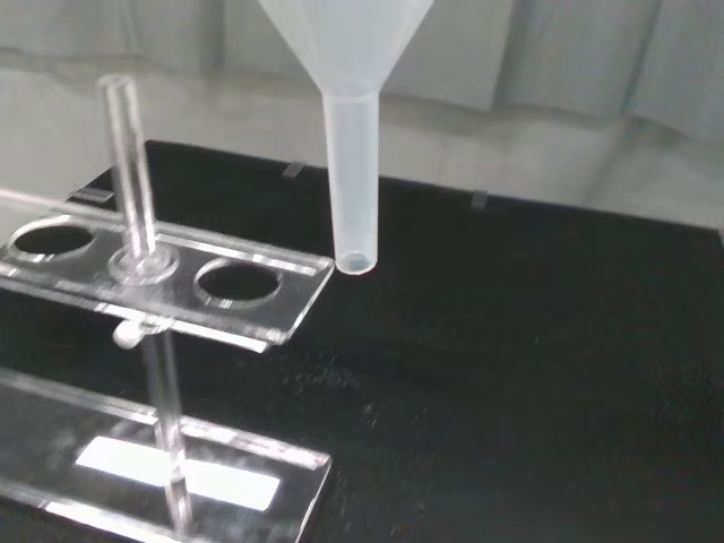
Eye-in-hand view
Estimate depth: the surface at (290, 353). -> about 0.611 m
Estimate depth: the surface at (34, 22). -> about 1.240 m
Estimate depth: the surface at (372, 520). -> about 0.472 m
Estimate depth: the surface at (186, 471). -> about 0.492 m
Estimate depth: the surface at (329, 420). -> about 0.547 m
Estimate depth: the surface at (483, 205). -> about 0.875 m
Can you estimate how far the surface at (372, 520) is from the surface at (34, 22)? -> about 1.149 m
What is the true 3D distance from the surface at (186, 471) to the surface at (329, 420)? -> about 0.115 m
